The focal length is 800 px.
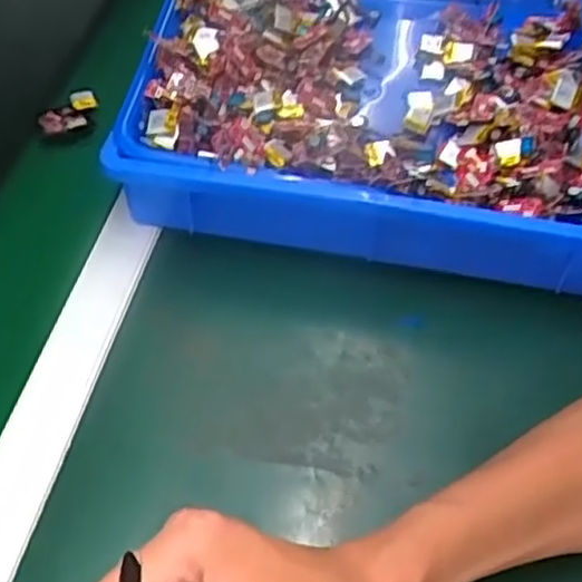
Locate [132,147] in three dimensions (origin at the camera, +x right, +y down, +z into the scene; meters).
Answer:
(-0.105, -0.094, 0.525)

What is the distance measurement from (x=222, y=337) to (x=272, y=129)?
146mm

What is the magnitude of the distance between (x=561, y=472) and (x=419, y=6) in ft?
1.382

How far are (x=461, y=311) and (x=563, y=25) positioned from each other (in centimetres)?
25.1

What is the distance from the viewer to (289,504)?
16.84 inches

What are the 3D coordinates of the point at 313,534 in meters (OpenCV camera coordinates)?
(0.012, 0.130, 0.419)

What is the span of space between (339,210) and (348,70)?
0.145m

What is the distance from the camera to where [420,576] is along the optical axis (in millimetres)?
338

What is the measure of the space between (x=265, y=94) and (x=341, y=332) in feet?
0.599

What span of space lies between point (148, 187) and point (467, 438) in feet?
0.846

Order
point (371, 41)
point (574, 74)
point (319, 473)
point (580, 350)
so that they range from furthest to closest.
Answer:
point (371, 41) > point (574, 74) > point (580, 350) > point (319, 473)

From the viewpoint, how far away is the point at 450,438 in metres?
0.462

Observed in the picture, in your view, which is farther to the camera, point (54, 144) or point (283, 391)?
point (54, 144)

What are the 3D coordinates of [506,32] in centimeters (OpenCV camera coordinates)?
(16.2, -19.4, 62.6)

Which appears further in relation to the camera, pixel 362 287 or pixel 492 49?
pixel 492 49

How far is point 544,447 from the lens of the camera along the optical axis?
39.5 centimetres

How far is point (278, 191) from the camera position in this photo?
1.705ft

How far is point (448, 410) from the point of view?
1.559ft

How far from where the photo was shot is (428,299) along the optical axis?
1.760ft

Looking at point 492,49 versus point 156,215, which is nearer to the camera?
point 156,215

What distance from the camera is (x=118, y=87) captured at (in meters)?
0.665

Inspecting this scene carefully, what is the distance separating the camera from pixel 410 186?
1.704 feet

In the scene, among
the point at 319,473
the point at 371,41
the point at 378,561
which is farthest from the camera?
the point at 371,41
